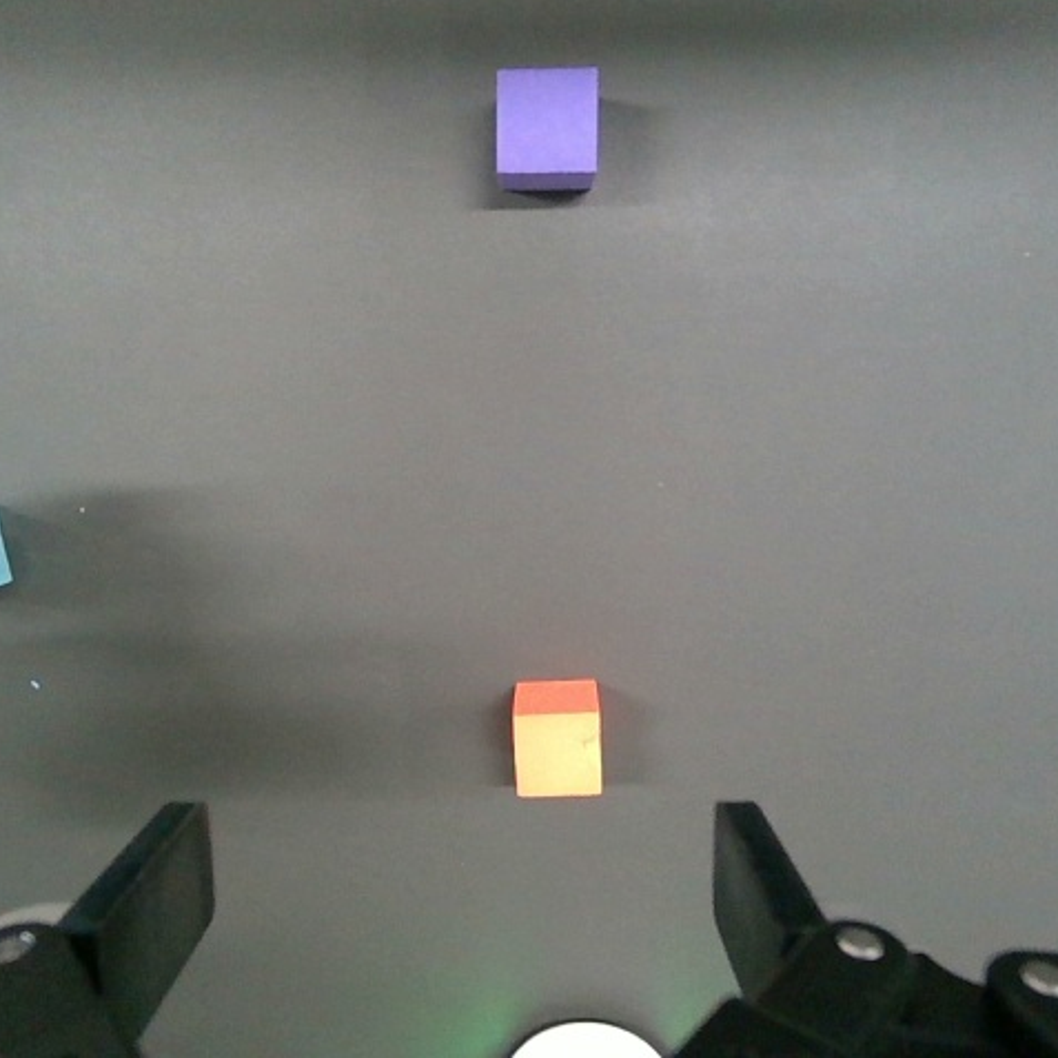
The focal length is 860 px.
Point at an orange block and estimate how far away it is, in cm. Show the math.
Pixel: (553, 713)
Edge pixels: (555, 683), (559, 796)
Apparent size = sqrt((559 - 555)^2 + (796 - 683)^2) = 113 px
Actual size ≈ 8.1 cm
Depth = focal length * actual size / apparent size = 860 * 8.1 / 113 = 61.6 cm
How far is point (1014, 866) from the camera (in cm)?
67.0
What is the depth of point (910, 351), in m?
0.595
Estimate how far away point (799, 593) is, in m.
0.634
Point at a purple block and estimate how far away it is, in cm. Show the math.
Pixel: (548, 105)
Edge pixels: (497, 128), (597, 128)
Apparent size = 597 - 497 = 100 px
Actual size ≈ 6.1 cm
Depth = focal length * actual size / apparent size = 860 * 6.1 / 100 = 52.5 cm
